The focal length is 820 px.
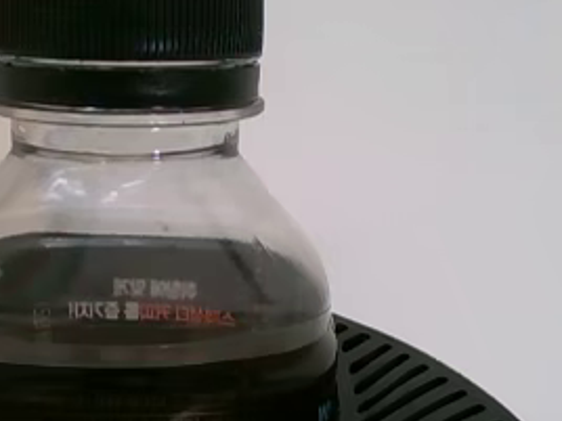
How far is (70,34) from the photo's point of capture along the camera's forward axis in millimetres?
98

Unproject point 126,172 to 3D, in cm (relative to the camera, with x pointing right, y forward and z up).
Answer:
(-2.0, 10.4, 0.5)

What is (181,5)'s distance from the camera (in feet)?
0.326

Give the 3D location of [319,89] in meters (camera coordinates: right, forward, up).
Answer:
(0.028, 0.657, 0.092)

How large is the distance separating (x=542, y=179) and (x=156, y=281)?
65.4 cm

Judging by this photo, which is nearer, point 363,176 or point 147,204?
point 147,204

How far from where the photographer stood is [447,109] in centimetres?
65.8

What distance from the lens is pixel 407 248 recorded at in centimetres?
80.7

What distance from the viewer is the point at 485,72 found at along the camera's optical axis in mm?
622

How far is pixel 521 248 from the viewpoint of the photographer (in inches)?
31.06

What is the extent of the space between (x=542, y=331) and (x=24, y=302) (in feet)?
2.874

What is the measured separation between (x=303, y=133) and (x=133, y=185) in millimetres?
596

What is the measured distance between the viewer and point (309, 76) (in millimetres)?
646

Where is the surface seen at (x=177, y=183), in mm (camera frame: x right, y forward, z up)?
(-13, 105, 3)

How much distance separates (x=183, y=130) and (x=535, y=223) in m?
0.694

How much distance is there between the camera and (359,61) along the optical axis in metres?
0.628

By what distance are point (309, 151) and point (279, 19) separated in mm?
141

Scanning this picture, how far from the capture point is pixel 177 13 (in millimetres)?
99
